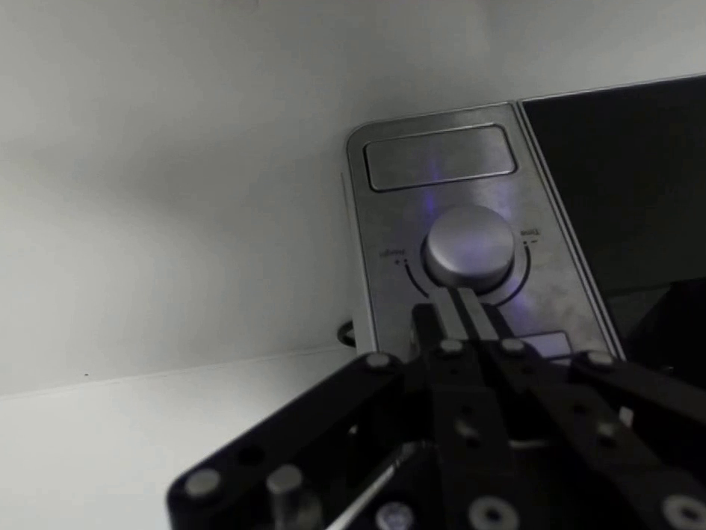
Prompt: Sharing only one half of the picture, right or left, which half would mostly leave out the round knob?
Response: left

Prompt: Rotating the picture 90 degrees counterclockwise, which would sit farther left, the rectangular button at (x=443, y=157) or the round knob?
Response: the rectangular button

